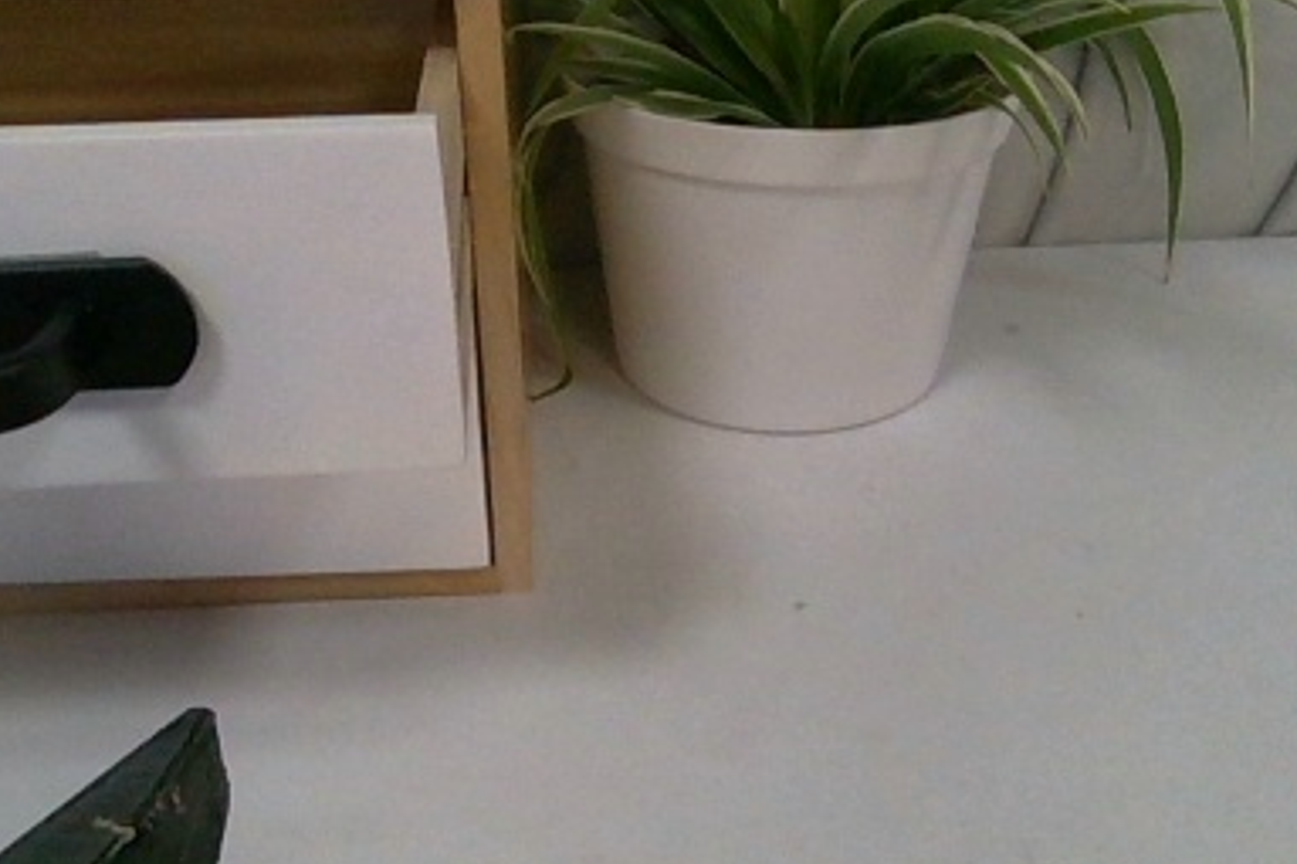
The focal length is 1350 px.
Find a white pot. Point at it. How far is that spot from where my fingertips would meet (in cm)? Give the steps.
Where the fingertips would meet: pixel (747, 743), depth ≈ 10.0 cm
White pot: pixel (783, 255), depth ≈ 47.9 cm
Ahead = object depth - fingertip depth = 47.9 - 10.0 = 37.9 cm
Right of the fingertips ≈ 4.3 cm
Down from the fingertips ≈ -8.8 cm
Straight-line distance = √(ahead² + right² + down²) = √(37.9² + 4.3² + (-8.8)²) = 39.1 cm
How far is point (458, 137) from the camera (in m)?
0.341
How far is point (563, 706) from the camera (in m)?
0.399
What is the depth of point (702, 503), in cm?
49.3
